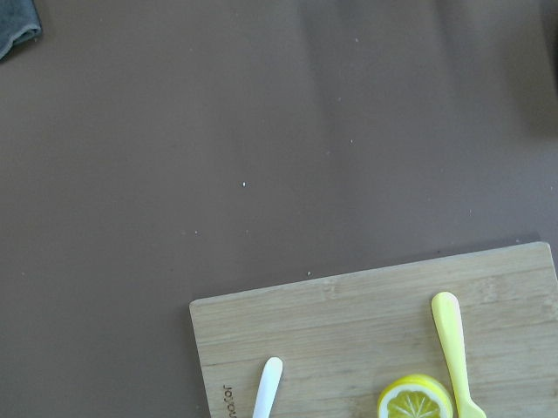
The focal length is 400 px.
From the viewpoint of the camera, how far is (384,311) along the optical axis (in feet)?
1.179

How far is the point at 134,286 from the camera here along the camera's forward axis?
434 millimetres

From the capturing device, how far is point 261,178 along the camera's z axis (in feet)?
1.321

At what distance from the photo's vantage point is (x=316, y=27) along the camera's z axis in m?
0.391

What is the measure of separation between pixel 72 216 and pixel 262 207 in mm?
221

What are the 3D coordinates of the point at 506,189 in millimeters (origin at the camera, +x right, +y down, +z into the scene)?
(198, -16, 352)

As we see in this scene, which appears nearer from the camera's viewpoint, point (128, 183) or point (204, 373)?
point (204, 373)

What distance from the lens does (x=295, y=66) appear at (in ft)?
1.297

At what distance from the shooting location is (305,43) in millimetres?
393

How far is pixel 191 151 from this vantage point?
16.53 inches

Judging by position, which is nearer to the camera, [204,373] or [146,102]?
[204,373]

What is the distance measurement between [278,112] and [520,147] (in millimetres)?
220

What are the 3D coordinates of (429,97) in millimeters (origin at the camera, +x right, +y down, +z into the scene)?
(136, -101, 367)

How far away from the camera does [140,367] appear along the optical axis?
432 mm

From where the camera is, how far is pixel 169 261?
425mm

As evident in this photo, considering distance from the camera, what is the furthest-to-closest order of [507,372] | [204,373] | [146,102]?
[146,102], [204,373], [507,372]

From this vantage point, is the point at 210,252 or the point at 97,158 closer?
the point at 210,252

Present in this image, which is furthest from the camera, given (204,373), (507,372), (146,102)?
(146,102)

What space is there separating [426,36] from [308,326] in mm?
289

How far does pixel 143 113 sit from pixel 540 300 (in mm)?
415

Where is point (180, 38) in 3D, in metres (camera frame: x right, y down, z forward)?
(-0.105, -0.178, 0.423)

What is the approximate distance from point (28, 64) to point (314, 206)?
14.73 inches

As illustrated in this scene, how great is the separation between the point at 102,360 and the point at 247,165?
10.57 inches
